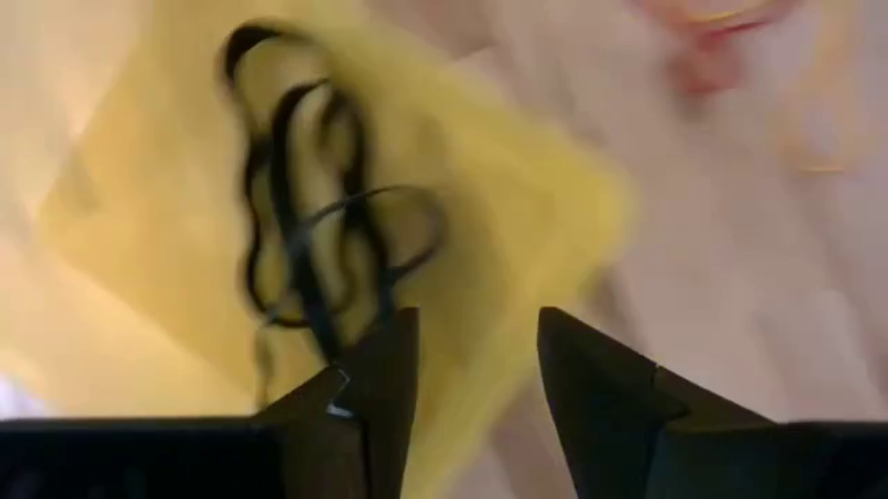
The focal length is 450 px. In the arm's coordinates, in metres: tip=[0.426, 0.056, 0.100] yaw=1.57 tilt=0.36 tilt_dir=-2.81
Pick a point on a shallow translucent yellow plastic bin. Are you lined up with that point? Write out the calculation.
Shallow translucent yellow plastic bin: at (143, 222)
Spot straight below the gripper: (496, 291)
Offset right in the image ≈ -0.180 m
Offset up in the image ≈ 0.034 m
Image right, in the arm's axes = (cos(yaw), sin(yaw)) = (cos(1.57), sin(1.57)) = (0.001, 1.000)
Image up, in the arm's axes = (-sin(yaw), cos(yaw)) = (-1.000, 0.001)
Move = offset right * image right + offset up * image up = -0.180 * (0.001, 1.000) + 0.034 * (-1.000, 0.001) = (-0.034, -0.180) m
New position = tip + move = (0.426, 0.056) + (-0.034, -0.180) = (0.392, -0.124) m
Distance to move = sqrt((-0.034)^2 + (-0.180)^2) = 0.183 m
Lined up (within 0.02 m)? 0.183 >= 0.02, so no
